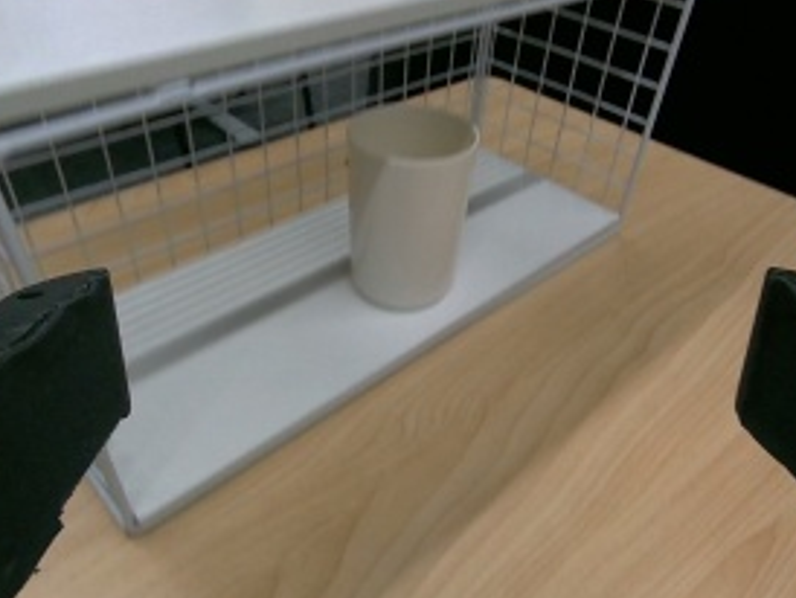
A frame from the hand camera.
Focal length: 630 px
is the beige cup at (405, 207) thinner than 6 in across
yes
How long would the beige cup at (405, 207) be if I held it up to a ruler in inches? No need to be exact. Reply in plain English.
A ruler laid along the beige cup at (405, 207) would read about 5 in.
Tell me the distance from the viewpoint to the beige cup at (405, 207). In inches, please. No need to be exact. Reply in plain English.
Measured from the camera, the beige cup at (405, 207) is 13 in away.
